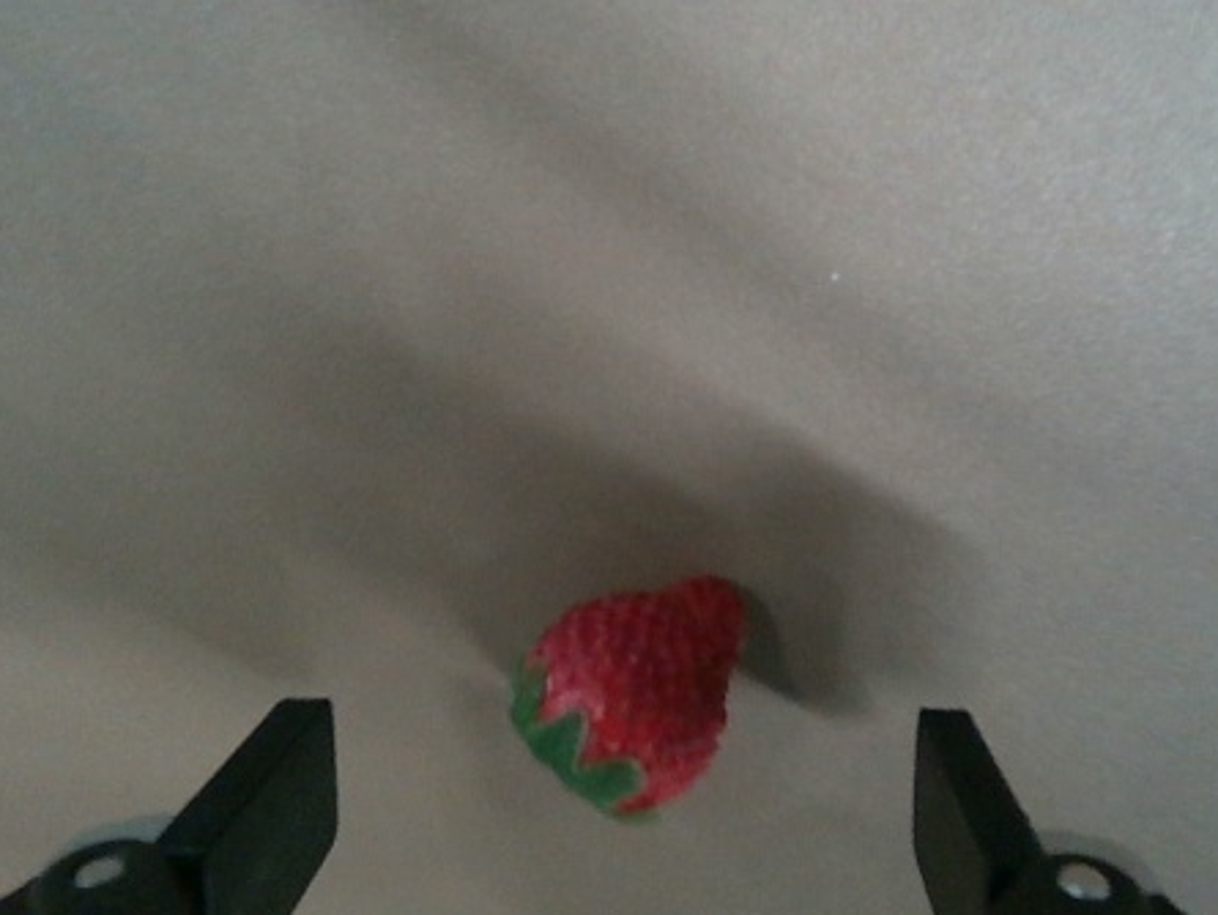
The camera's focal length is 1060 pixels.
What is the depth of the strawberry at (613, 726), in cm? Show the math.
True size ≈ 3.0 cm
Edges: (597, 805), (642, 594)
Size in pixels = sqrt((642 - 597)^2 + (805 - 594)^2) = 216 px
Depth = focal length * true size / size in pixels = 1060 * 3.0 / 216 = 14.7 cm
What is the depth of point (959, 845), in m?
0.126
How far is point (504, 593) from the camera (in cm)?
16.7
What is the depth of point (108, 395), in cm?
16.2
